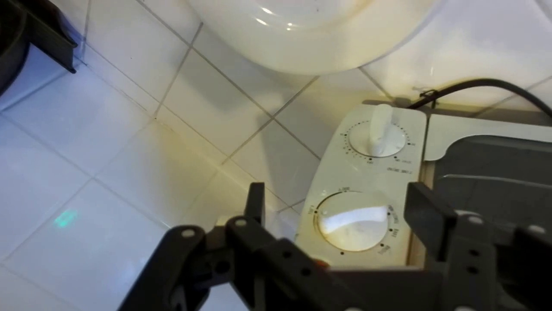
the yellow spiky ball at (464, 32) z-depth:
no yellow spiky ball visible
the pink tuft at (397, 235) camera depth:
pink tuft not found
oven knobs visible:
yes
